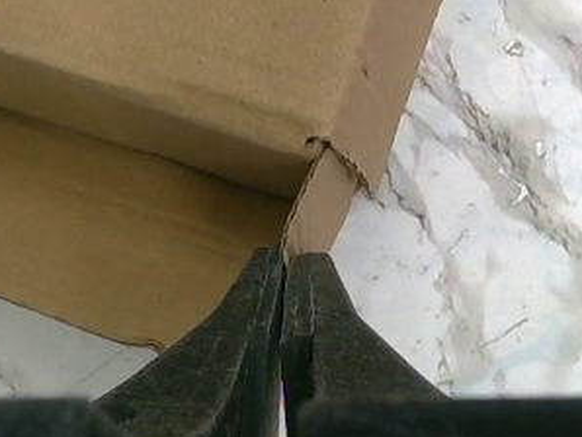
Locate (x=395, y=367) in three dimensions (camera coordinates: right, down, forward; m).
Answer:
(0.012, 0.017, 0.089)

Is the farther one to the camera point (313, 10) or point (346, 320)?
point (313, 10)

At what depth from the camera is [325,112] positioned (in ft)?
0.450

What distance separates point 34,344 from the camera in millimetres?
244

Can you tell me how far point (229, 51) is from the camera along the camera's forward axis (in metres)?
0.142

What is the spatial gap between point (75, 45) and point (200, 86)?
1.06 inches

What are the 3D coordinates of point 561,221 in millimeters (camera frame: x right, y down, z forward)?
(105, 1, 296)

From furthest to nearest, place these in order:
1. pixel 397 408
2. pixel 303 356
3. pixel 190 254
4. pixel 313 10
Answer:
pixel 190 254 > pixel 313 10 > pixel 303 356 > pixel 397 408

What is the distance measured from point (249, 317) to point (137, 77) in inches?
2.35

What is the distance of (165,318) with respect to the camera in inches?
7.26

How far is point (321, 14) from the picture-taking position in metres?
0.139

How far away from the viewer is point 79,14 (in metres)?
0.149

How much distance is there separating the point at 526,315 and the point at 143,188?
0.164m

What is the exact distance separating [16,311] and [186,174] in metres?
0.091

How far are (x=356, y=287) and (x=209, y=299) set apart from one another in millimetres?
99

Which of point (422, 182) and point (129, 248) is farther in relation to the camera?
point (422, 182)

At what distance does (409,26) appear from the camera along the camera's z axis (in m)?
0.167

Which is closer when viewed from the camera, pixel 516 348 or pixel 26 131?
pixel 26 131

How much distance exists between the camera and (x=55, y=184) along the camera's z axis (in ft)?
0.639

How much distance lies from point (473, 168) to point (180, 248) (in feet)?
0.468

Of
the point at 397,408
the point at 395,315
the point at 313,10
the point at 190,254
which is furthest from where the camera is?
the point at 395,315

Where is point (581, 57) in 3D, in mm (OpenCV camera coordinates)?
(119, -66, 307)

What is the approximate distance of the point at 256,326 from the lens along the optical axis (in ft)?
0.339
